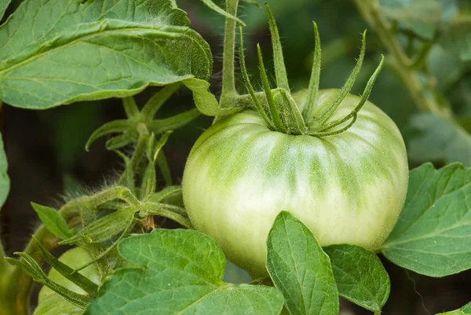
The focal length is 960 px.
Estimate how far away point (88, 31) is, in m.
0.318
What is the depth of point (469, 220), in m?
0.373
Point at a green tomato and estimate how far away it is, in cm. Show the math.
Location: (297, 181)
Endpoints: (184, 194), (407, 169)
Size in the image = √((407 − 184)² + (194 − 169)²) = 224 px
Real size ≈ 7.6 cm
Distance = focal length × real size ÷ size in the image = 960 × 7.6 ÷ 224 = 32.6 cm
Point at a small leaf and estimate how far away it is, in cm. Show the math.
Location: (359, 276)
Endpoints: (334, 245), (383, 305)
Size in the image = √((383 − 334)² + (305 − 245)²) = 77 px
Real size ≈ 2.7 cm
Distance = focal length × real size ÷ size in the image = 960 × 2.7 ÷ 77 = 33.7 cm
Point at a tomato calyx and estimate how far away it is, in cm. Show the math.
Location: (307, 111)
Endpoints: (241, 67), (355, 113)
Size in the image = √((355 − 241)² + (113 − 67)²) = 123 px
Real size ≈ 4.3 cm
Distance = focal length × real size ÷ size in the image = 960 × 4.3 ÷ 123 = 33.6 cm
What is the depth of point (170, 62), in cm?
32.6
